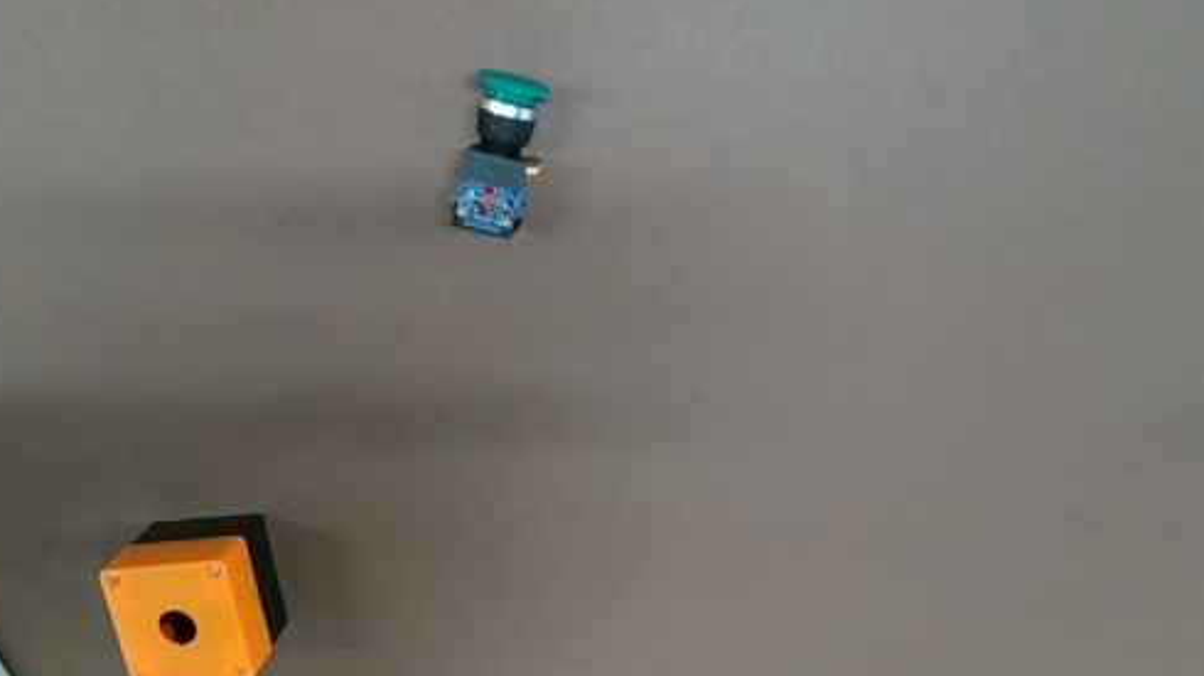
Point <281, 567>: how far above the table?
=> Its height is 0 millimetres.
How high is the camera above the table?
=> It's 522 millimetres up.
